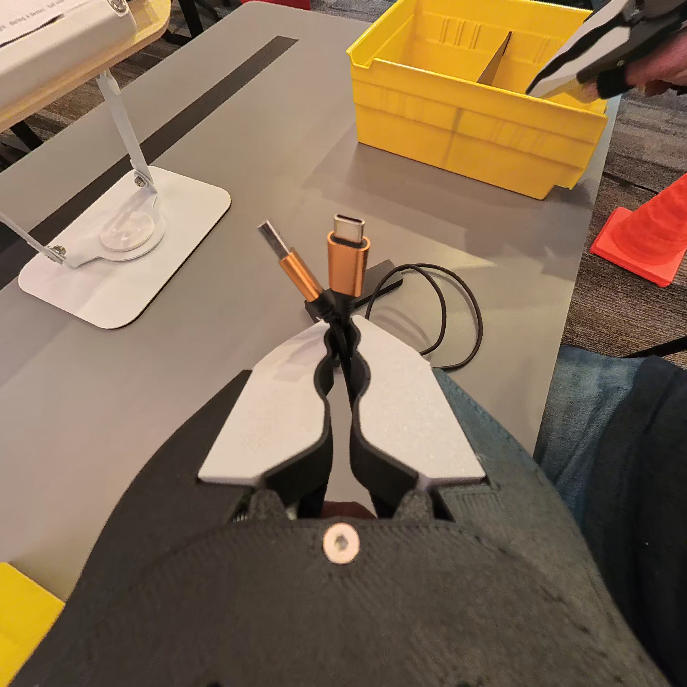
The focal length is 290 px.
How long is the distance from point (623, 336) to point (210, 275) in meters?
1.363

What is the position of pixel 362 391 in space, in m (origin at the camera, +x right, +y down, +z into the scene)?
(0.006, 0.015, 0.090)

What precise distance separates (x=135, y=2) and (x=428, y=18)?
39.3cm

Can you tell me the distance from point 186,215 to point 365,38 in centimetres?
30.1

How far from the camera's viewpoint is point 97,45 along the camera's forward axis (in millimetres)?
219

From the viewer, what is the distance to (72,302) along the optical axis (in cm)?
31.7

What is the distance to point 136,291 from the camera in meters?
0.321

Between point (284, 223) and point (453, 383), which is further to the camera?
point (284, 223)

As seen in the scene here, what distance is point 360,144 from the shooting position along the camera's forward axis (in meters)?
0.421

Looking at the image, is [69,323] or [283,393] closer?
[283,393]

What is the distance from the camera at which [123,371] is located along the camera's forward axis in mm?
287

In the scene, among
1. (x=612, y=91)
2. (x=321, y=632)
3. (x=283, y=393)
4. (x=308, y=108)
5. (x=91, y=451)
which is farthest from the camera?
(x=308, y=108)

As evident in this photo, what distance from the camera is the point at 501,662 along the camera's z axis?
38 mm

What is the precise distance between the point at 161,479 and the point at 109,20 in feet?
1.114

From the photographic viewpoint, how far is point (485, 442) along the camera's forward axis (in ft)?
0.231

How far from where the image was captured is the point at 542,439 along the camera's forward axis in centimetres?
28.2

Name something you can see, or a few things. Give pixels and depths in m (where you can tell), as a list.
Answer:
- slim black hub [375,277]: 0.314 m
- grey counter [260,149]: 0.422 m
- short black usb cable [339,336]

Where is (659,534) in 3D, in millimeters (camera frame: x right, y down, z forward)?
(208, 126, 189)
